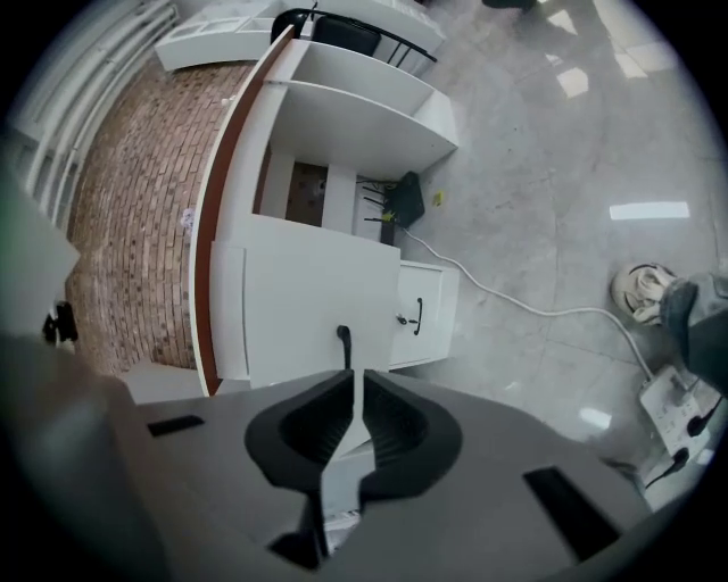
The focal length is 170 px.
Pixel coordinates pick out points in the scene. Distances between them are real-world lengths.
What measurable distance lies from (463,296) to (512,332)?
0.661 ft

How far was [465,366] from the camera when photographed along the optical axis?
0.50 m

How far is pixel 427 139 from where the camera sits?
0.53 m

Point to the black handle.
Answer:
(342, 338)

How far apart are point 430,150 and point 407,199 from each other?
0.26 metres

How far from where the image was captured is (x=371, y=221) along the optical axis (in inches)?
36.25

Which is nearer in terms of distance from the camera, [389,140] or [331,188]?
[389,140]

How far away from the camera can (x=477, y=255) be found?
50.0 centimetres

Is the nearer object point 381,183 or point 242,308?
point 242,308

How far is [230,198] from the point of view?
309mm

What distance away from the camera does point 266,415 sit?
4.8cm

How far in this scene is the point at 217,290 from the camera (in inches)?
12.29

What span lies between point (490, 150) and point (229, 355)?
96.9 centimetres

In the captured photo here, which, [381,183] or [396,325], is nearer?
[396,325]

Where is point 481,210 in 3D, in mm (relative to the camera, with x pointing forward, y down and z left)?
(476, -254, -397)

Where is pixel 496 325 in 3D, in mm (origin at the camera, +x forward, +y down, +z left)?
(423, 111, -393)

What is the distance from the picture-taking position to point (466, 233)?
0.54 m

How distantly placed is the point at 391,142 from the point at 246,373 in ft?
3.05
